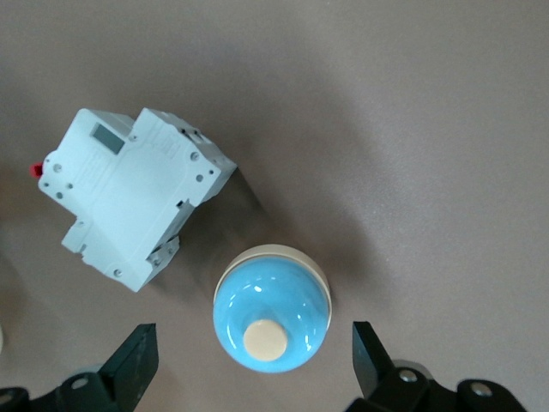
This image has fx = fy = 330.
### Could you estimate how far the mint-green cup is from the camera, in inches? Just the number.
no mint-green cup visible

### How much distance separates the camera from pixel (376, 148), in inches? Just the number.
6.6

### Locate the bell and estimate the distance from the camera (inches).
(272, 318), 5.9 inches

